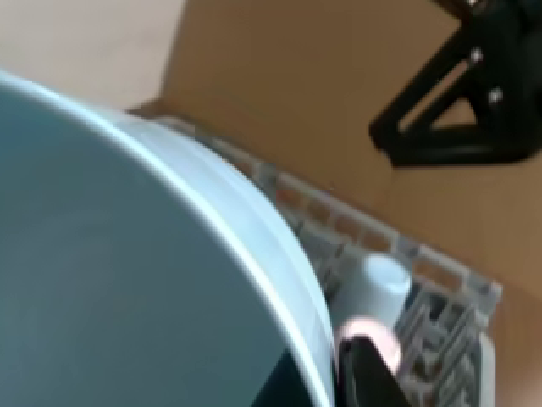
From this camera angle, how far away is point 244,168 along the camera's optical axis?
674 mm

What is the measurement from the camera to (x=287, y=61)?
858 millimetres

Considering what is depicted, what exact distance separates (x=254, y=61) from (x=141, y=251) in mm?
793

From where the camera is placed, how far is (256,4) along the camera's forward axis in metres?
0.839

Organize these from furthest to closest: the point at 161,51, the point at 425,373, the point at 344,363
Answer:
the point at 161,51 → the point at 425,373 → the point at 344,363

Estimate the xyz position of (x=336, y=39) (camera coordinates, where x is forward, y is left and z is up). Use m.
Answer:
(0.817, -0.100, 0.248)

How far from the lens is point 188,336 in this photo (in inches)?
4.96

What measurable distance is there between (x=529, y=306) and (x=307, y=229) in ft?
1.351

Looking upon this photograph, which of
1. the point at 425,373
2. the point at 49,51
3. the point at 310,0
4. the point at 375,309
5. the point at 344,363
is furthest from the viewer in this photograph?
the point at 310,0

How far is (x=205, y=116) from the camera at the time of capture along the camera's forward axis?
944 millimetres

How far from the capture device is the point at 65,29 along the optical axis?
0.667 m

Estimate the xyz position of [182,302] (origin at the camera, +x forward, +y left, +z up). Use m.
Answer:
(0.123, 0.019, -0.021)

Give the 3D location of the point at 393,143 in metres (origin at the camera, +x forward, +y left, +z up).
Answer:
(0.266, -0.061, 0.030)

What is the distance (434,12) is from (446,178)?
10.01 inches

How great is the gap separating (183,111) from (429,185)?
431 millimetres

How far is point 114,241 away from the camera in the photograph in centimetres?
12.0

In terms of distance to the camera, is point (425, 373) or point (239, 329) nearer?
point (239, 329)

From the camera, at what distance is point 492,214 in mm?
839

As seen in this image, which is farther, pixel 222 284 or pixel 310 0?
pixel 310 0

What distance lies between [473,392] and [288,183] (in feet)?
1.016

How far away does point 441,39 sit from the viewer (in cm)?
76.4

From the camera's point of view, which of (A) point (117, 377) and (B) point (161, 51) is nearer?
(A) point (117, 377)

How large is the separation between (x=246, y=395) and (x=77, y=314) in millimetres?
44
